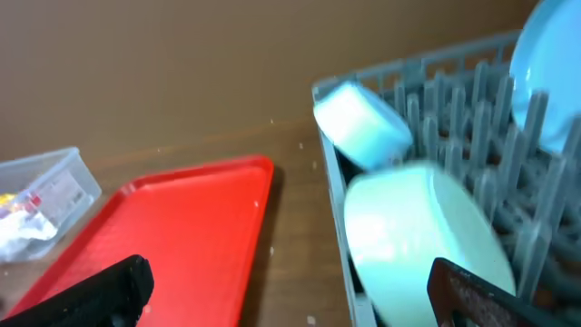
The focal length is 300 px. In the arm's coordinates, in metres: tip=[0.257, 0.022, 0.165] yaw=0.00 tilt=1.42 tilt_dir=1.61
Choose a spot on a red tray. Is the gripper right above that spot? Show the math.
Red tray: pixel (172, 227)
Spot straight below the gripper: below the image
Error right in the image ≈ -0.218 m
Error up in the image ≈ 0.237 m
Image right, in the arm's axes = (cos(yaw), sin(yaw)) = (cos(0.00), sin(0.00)) = (1.000, 0.000)
Image up, in the arm's axes = (-sin(yaw), cos(yaw)) = (0.000, 1.000)
Move = error right × image right + error up × image up = -0.218 × (1.000, 0.000) + 0.237 × (0.000, 1.000) = (-0.218, 0.237) m
Target = tip + move = (0.257, 0.022) + (-0.218, 0.237) = (0.039, 0.259) m
Length of the move = √((-0.218)² + 0.237²) = 0.322 m
Lined up (within 0.02 m)? 0.322 ≥ 0.02, so no
